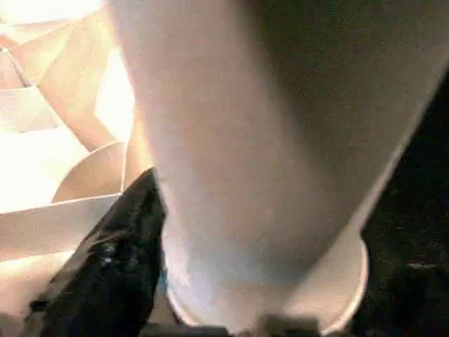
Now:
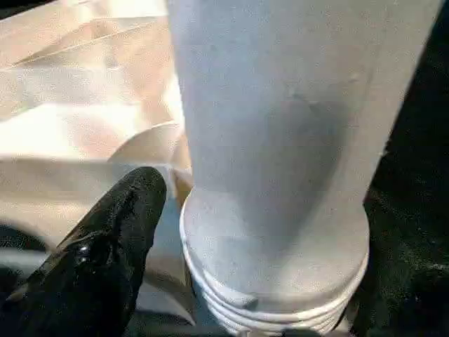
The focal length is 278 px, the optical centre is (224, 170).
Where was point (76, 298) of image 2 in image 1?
on the gripper
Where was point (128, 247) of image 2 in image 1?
on the gripper
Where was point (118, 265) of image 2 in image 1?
on the gripper
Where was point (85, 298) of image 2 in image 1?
on the gripper
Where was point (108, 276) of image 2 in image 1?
on the gripper
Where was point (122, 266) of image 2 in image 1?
on the gripper
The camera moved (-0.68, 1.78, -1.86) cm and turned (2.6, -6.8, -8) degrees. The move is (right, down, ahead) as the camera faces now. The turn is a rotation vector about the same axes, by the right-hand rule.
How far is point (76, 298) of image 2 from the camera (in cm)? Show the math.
Same point in image 1: it moves with the camera, so can't triangulate
Depth by eye ≈ 5.2 cm
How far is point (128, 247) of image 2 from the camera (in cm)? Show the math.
Same point in image 1: it moves with the camera, so can't triangulate
Depth by eye ≈ 6.5 cm
